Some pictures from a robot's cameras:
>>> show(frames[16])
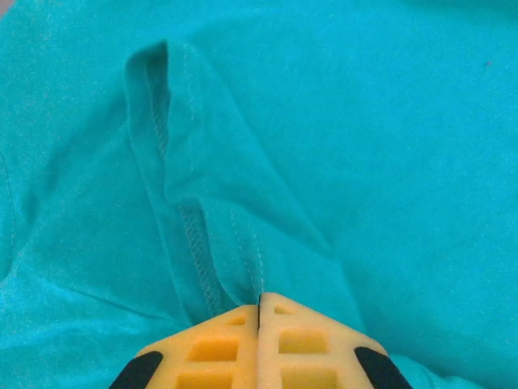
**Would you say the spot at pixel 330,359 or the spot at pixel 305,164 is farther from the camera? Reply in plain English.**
For the spot at pixel 330,359 versus the spot at pixel 305,164, the deeper object is the spot at pixel 305,164.

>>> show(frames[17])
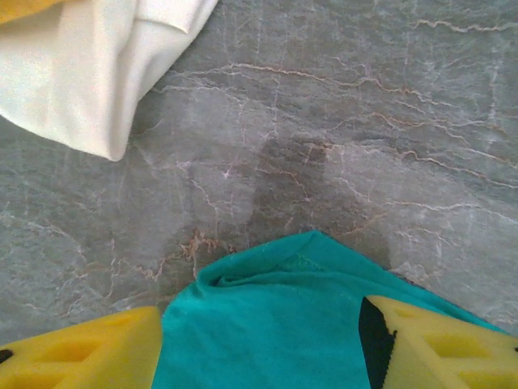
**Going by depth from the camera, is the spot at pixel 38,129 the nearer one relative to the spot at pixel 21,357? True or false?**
false

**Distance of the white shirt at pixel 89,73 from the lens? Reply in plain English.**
The range from the camera to the white shirt at pixel 89,73 is 0.093m.

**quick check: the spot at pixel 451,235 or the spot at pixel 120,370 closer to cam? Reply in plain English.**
Comparing how far the spot at pixel 451,235 and the spot at pixel 120,370 are from the camera, the nearer is the spot at pixel 120,370.

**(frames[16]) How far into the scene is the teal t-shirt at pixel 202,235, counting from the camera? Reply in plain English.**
The scene depth at the teal t-shirt at pixel 202,235 is 0.138m.

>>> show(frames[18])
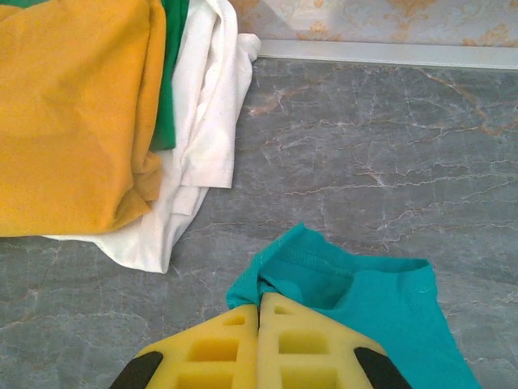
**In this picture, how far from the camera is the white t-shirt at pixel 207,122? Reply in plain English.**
The camera is separated from the white t-shirt at pixel 207,122 by 0.246m.

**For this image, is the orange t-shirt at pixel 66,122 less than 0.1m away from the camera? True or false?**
false

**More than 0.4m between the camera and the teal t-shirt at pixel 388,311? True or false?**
false

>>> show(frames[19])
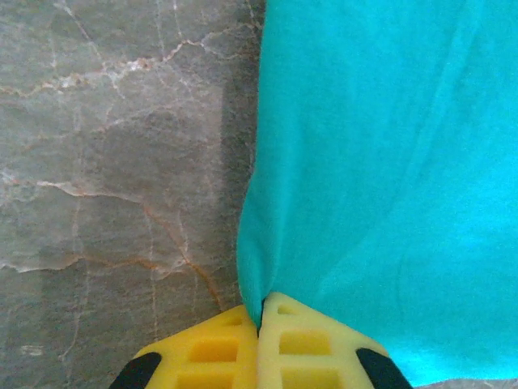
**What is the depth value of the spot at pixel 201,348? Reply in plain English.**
In camera coordinates, the spot at pixel 201,348 has a depth of 0.071m.

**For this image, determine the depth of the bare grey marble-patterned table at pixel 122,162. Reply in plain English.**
Looking through the camera, the bare grey marble-patterned table at pixel 122,162 is about 0.081m away.

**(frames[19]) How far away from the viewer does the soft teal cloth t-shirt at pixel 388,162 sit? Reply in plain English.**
The range from the camera to the soft teal cloth t-shirt at pixel 388,162 is 0.100m.

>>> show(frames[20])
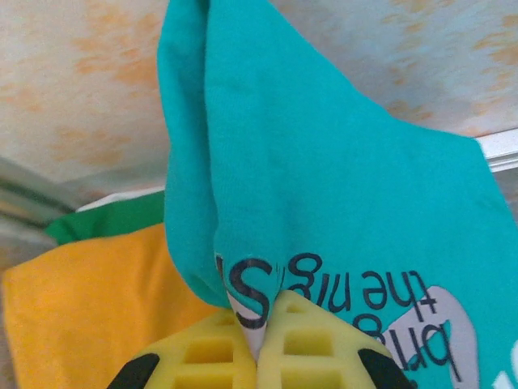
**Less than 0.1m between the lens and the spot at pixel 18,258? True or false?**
false

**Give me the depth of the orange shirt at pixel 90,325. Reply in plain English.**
The distance from the camera to the orange shirt at pixel 90,325 is 0.204m.

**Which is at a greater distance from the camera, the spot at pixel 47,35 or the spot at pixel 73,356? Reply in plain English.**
Of the spot at pixel 47,35 and the spot at pixel 73,356, the one farther from the camera is the spot at pixel 73,356.

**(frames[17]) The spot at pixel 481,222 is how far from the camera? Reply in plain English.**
From where the picture was taken, the spot at pixel 481,222 is about 0.104m away.

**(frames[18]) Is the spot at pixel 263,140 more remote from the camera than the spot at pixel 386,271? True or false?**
true

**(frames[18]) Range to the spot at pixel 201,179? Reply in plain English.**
In camera coordinates, the spot at pixel 201,179 has a depth of 0.245m.

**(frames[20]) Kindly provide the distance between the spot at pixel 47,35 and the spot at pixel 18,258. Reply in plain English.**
Between the spot at pixel 47,35 and the spot at pixel 18,258, the distance is 0.179m.

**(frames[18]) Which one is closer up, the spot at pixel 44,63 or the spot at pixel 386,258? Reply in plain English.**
Between the spot at pixel 44,63 and the spot at pixel 386,258, the one that comes first in depth is the spot at pixel 386,258.

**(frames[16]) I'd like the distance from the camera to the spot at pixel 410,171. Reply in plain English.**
The range from the camera to the spot at pixel 410,171 is 0.150m.

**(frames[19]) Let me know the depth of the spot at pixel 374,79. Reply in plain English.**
The distance between the camera and the spot at pixel 374,79 comes out to 0.096m.

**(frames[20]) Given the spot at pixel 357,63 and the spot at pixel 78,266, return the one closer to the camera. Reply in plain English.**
From the camera's viewpoint, the closer of the spot at pixel 357,63 and the spot at pixel 78,266 is the spot at pixel 357,63.

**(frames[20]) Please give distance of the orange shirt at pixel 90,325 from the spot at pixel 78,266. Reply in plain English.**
distance from the orange shirt at pixel 90,325 to the spot at pixel 78,266 is roughly 0.040m

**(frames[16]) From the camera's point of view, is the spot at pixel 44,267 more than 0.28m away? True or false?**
false

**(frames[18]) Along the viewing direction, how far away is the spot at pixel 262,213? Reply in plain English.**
The estimated depth of the spot at pixel 262,213 from the camera is 0.240m.

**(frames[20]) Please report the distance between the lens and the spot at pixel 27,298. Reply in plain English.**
Relative to the camera, the spot at pixel 27,298 sits at a depth of 0.217m.

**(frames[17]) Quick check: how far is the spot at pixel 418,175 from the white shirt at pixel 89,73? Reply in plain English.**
The segment joining the spot at pixel 418,175 and the white shirt at pixel 89,73 has a length of 0.107m.

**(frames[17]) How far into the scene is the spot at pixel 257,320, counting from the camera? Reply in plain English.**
The spot at pixel 257,320 appears at a camera distance of 0.109m.

